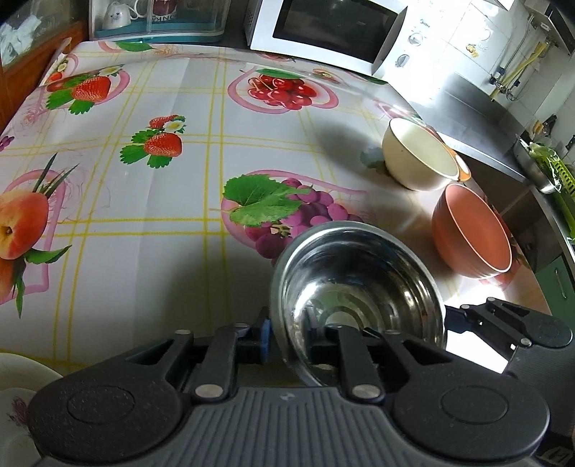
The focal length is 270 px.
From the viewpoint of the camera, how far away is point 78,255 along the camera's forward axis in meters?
0.164

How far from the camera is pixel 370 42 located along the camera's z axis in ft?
1.557

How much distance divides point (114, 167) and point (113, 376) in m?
0.230

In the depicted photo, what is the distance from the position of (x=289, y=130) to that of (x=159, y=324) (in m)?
0.263

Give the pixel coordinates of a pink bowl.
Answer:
(471,234)

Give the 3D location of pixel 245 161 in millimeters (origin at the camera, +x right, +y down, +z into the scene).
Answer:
(-42, -89, 260)

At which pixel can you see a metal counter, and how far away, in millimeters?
[478, 119], 856 millimeters

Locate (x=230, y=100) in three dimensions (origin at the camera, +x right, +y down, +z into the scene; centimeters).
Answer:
(-7.6, -19.9, 31.5)

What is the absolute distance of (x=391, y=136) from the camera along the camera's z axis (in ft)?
0.917

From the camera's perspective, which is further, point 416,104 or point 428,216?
point 416,104

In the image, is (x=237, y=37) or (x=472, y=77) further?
(x=472, y=77)

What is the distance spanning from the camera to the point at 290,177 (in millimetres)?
263

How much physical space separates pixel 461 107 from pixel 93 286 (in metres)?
1.282

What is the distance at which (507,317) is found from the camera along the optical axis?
0.458ft

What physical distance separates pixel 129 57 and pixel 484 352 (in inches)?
28.77

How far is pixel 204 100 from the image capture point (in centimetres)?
30.1

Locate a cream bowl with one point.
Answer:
(417, 158)

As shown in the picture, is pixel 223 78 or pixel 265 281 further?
pixel 223 78

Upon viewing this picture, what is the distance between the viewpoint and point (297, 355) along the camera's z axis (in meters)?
0.119

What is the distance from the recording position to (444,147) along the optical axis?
12.37 inches

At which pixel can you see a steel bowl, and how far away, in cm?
[359, 287], 18.9 cm

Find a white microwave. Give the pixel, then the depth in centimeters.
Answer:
(323, 32), 44.7 centimeters
